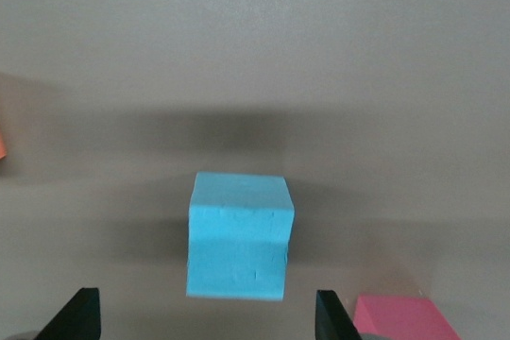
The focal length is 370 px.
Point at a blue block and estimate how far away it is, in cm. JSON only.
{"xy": [241, 212], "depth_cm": 20.1}
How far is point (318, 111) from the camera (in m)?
0.24
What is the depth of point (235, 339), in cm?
30.3
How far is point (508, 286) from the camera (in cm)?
28.3
